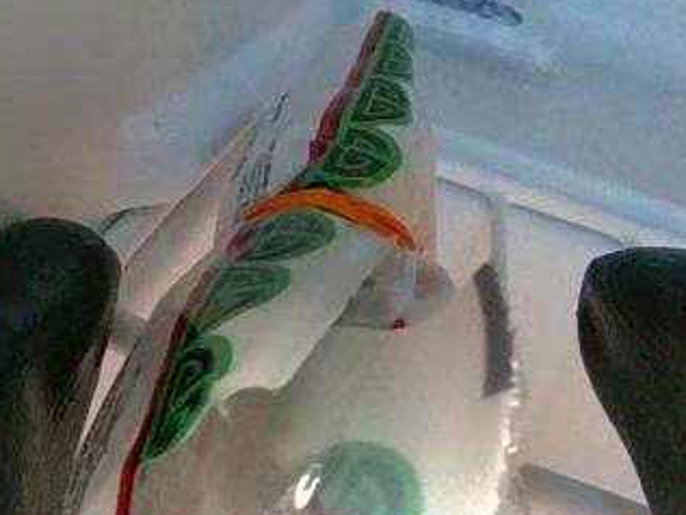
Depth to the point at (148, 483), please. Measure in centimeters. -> The point at (148, 483) lies at roughly 6.8 centimeters from the camera.
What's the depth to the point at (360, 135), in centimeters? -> The depth of the point at (360, 135) is 10.7 centimeters.
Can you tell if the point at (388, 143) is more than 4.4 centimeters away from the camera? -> yes
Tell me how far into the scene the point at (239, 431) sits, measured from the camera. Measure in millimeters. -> The depth of the point at (239, 431) is 67 millimeters.
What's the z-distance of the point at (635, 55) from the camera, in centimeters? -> The distance between the lens and the point at (635, 55) is 30.1 centimeters.
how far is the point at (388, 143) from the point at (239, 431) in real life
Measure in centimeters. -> distance from the point at (239, 431) to the point at (388, 143) is roughly 5.0 centimeters
